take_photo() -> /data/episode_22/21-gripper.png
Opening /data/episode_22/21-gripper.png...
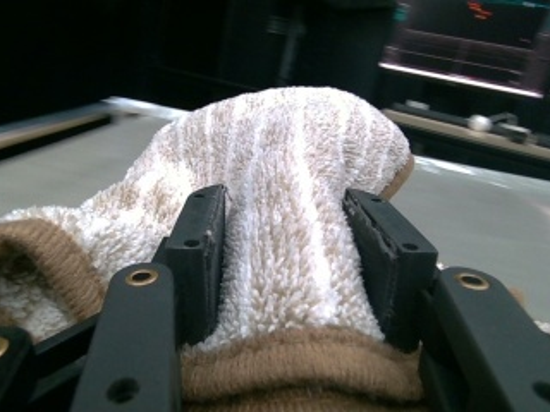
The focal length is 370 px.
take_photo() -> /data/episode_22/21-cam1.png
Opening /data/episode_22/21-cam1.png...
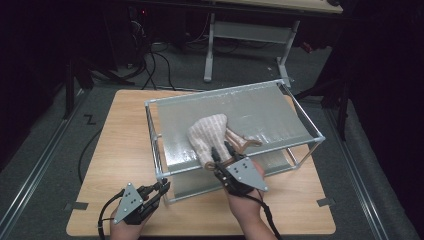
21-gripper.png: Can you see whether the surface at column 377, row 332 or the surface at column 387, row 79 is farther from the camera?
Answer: the surface at column 387, row 79
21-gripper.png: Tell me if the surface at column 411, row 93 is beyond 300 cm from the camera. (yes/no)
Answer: no
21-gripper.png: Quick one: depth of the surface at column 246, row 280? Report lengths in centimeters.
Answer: 8.9 cm
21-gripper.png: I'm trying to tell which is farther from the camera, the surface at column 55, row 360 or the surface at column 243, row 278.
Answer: the surface at column 243, row 278
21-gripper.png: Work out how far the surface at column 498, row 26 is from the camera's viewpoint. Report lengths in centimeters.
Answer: 132.3 cm
